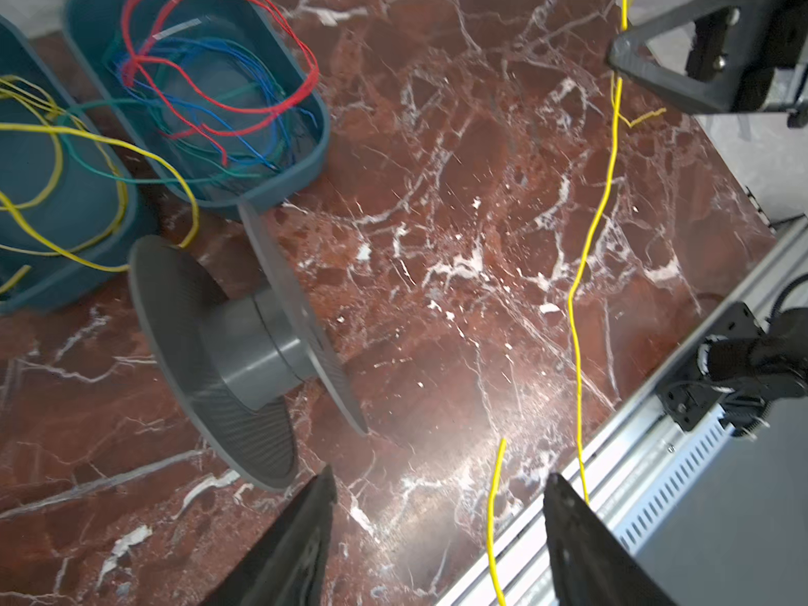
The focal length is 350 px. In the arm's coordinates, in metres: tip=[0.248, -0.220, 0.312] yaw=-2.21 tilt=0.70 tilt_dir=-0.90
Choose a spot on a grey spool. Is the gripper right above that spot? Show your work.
Grey spool: pixel (236, 352)
Where the gripper would land: (375, 403)
Error right in the image ≈ -0.103 m
Error up in the image ≈ 0.044 m
Image right, in the arm's axes = (cos(yaw), sin(yaw)) = (cos(-2.21), sin(-2.21)) = (-0.597, -0.803)
Image up, in the arm's axes = (-sin(yaw), cos(yaw)) = (0.803, -0.597)
Move = error right · image right + error up · image up = -0.103 · (-0.597, -0.803) + 0.044 · (0.803, -0.597) = (0.097, 0.056) m
New position = tip + move = (0.248, -0.220) + (0.097, 0.056) = (0.345, -0.164) m
Length of the move = √(0.097² + 0.056²) = 0.112 m
Lined up (within 0.02 m)? 0.112 ≥ 0.02, so no
